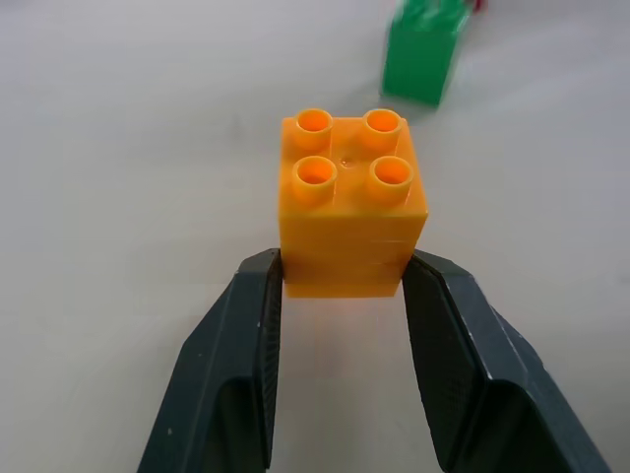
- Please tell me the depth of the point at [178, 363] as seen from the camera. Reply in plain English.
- The camera is separated from the point at [178, 363] by 63 millimetres.
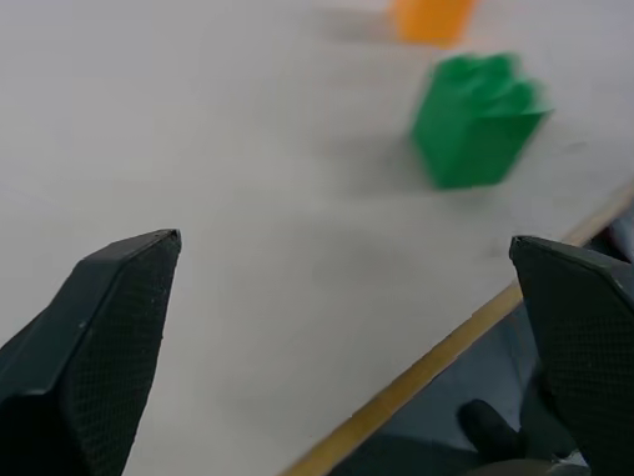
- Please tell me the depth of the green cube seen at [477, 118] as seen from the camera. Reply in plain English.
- The camera is separated from the green cube seen at [477, 118] by 171 millimetres.
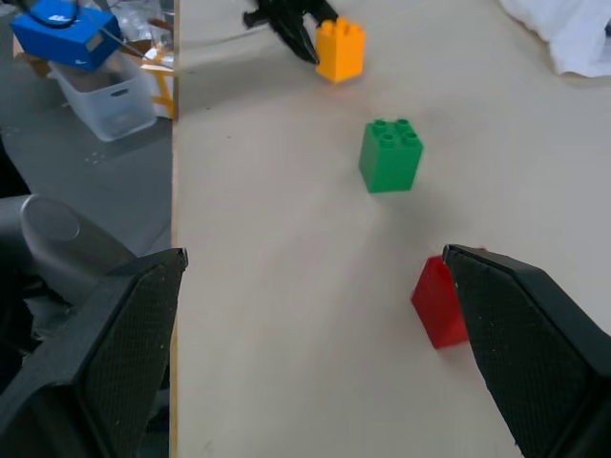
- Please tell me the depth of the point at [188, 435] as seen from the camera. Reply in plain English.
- The camera is separated from the point at [188, 435] by 159 millimetres.
